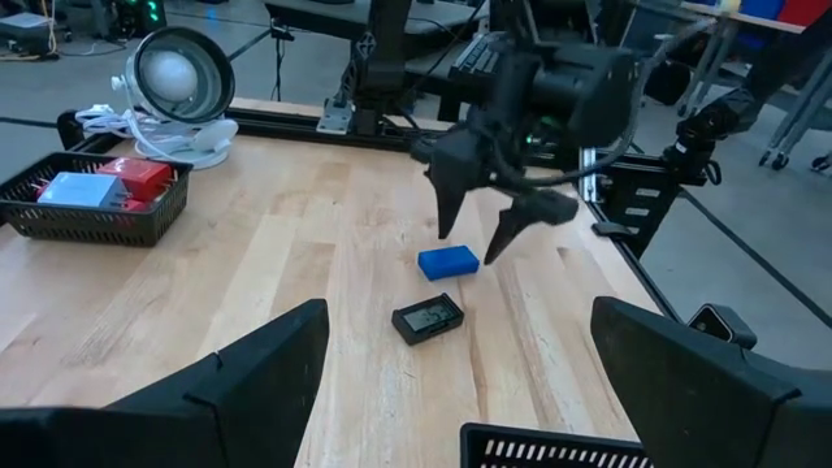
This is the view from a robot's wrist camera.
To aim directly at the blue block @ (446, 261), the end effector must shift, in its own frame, down.
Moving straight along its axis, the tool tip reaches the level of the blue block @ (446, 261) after 33.3 cm.
